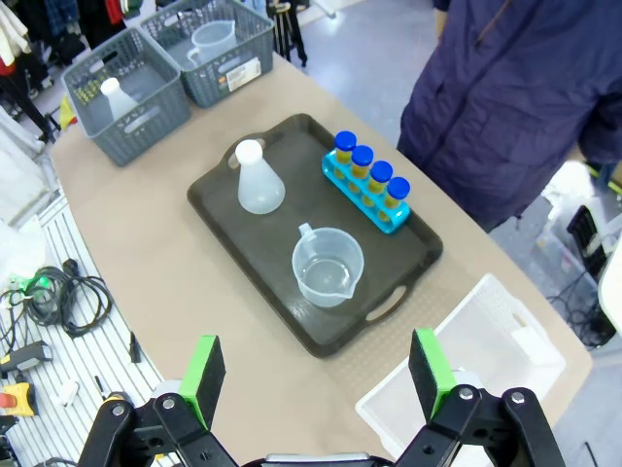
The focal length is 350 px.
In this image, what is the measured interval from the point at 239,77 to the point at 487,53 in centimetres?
50.5

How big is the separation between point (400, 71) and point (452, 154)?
162.7 cm

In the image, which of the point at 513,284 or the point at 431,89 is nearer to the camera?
the point at 513,284

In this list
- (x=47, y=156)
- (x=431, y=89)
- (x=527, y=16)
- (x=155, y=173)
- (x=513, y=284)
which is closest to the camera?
(x=527, y=16)

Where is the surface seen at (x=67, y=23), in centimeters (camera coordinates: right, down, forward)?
(-113.9, -100.8, 113.1)

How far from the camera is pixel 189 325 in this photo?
0.553 metres

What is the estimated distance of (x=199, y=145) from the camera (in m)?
0.685

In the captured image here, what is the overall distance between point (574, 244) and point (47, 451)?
2.201 m

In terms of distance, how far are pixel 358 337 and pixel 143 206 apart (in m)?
0.469

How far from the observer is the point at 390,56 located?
6.649 feet

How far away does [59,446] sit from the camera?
0.572 m

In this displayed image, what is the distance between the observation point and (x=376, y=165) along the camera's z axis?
51.8 centimetres

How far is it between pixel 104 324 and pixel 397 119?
1710mm

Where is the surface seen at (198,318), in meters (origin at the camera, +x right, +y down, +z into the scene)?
(-0.188, 0.130, 0.558)

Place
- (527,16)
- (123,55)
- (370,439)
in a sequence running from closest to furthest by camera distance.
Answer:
(527,16), (370,439), (123,55)

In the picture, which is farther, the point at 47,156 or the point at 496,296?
the point at 47,156

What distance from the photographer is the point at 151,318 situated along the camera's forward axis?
55.8 centimetres

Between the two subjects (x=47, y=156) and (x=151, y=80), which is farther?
(x=47, y=156)

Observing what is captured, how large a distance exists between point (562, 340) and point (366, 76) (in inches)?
73.33

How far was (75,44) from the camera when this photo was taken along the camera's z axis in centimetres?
201.3

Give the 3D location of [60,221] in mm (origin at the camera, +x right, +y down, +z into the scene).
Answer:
(-677, -51, 784)

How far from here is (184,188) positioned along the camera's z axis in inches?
25.55

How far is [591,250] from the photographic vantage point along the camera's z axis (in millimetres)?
1308
